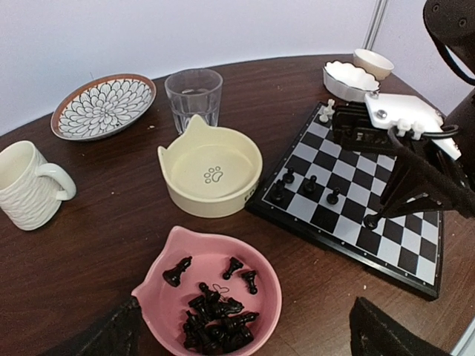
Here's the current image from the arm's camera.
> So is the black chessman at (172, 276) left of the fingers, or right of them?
left
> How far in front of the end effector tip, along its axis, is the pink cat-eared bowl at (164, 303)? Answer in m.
0.091 metres
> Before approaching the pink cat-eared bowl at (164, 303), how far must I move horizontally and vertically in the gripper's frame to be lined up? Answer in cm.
left: 8.3 centimetres and down: 11.4 centimetres
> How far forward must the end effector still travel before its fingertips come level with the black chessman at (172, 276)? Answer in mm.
108 millimetres
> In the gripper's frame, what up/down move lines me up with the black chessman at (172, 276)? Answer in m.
down: 0.089 metres
